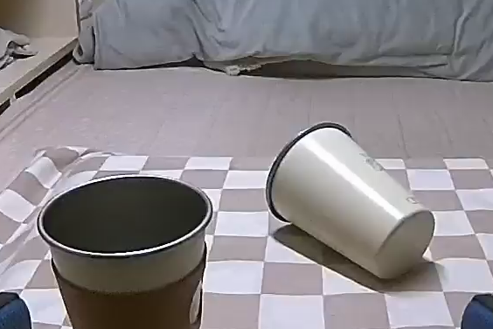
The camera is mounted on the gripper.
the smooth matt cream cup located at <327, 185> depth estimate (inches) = 17.4
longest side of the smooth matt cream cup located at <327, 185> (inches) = 4.8
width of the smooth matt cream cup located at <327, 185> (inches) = 2.6
